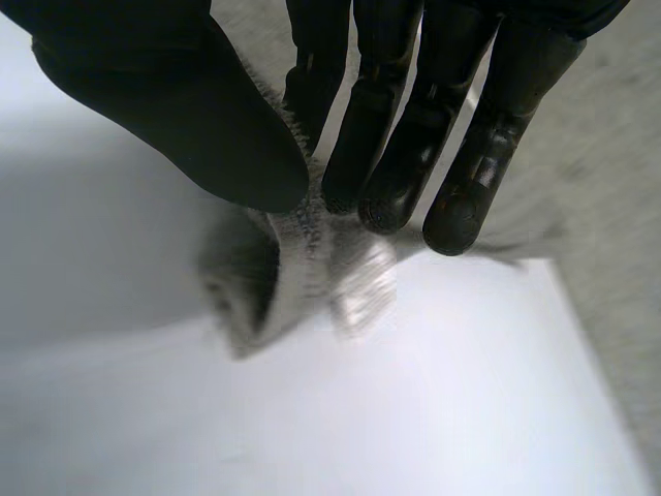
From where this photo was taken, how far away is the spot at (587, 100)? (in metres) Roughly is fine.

0.52m

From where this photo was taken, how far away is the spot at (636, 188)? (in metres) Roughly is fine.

0.50m

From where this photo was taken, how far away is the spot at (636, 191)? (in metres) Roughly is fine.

0.50m

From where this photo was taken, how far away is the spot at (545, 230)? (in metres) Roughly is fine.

0.57m

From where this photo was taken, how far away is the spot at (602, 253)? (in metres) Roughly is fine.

0.53m

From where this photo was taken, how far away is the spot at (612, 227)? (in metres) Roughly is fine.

0.52m

